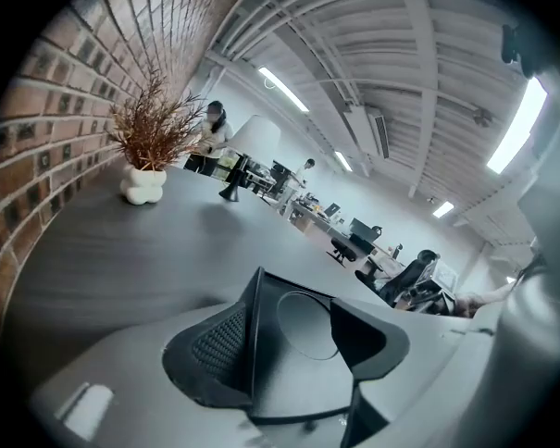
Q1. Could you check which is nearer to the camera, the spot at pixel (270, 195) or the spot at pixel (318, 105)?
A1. the spot at pixel (318, 105)

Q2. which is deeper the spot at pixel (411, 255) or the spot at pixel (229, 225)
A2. the spot at pixel (411, 255)

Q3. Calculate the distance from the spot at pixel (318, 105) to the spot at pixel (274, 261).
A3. 3.38m

